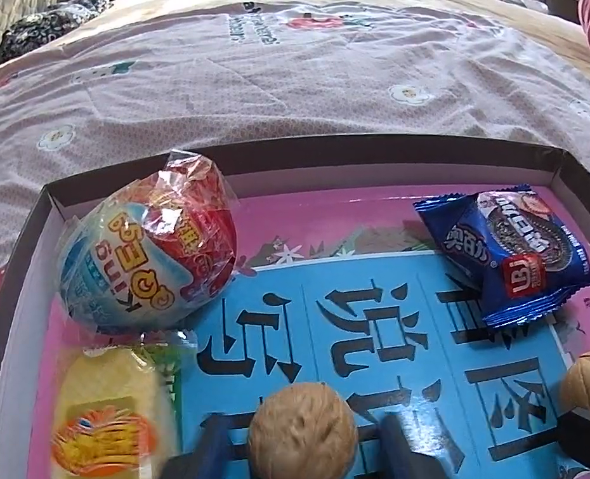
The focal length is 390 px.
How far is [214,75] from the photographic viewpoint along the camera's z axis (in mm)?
312

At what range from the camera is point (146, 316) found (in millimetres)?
126

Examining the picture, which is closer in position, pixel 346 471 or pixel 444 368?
pixel 346 471

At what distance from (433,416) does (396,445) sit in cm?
3.6

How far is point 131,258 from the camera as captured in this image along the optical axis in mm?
119

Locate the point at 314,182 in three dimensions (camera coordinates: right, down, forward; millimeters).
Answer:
(10, -30, 201)

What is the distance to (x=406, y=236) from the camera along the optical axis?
7.13 inches

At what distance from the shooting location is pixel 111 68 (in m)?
0.363

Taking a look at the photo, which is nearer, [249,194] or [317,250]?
[317,250]

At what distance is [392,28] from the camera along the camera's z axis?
44.8 cm

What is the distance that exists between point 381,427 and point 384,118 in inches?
8.12

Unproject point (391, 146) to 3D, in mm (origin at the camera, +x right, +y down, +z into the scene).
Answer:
(49, -50, 199)

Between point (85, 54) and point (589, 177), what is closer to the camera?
point (589, 177)

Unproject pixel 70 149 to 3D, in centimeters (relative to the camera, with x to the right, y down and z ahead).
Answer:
(-16.1, -7.3, 24.7)

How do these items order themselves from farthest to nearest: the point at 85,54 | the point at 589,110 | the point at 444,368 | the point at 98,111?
the point at 85,54 > the point at 589,110 > the point at 98,111 > the point at 444,368

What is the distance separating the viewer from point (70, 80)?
36.0 cm

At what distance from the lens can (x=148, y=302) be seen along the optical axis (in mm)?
123

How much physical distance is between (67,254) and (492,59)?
45.0 centimetres

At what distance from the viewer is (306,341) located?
5.66 inches

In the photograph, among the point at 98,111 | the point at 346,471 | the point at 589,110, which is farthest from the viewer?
the point at 589,110

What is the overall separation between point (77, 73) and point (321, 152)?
0.351 metres

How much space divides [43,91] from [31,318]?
13.35 inches

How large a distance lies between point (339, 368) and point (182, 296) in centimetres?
6.2
